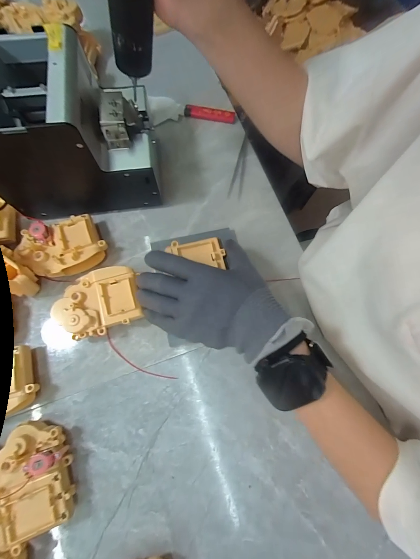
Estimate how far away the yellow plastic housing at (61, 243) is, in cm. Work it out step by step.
Endpoints: (15, 257), (105, 240)
Real size ≈ 11.6 cm
Apparent size = sqrt((105 - 15)^2 + (257 - 240)^2) = 92 px
Focal length ≈ 260 px
Distance from the camera = focal length * real size / apparent size = 260 * 11.6 / 92 = 32.8 cm
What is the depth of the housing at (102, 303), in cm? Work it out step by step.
Endpoints: (51, 317), (135, 277)
Real size ≈ 11.3 cm
Apparent size = sqrt((135 - 51)^2 + (317 - 277)^2) = 93 px
Distance from the camera = focal length * real size / apparent size = 260 * 11.3 / 93 = 31.6 cm
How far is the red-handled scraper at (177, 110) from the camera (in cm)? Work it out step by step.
Endpoints: (148, 111), (233, 111)
Real size ≈ 13.5 cm
Apparent size = 233 - 148 = 85 px
Distance from the camera = focal length * real size / apparent size = 260 * 13.5 / 85 = 41.3 cm
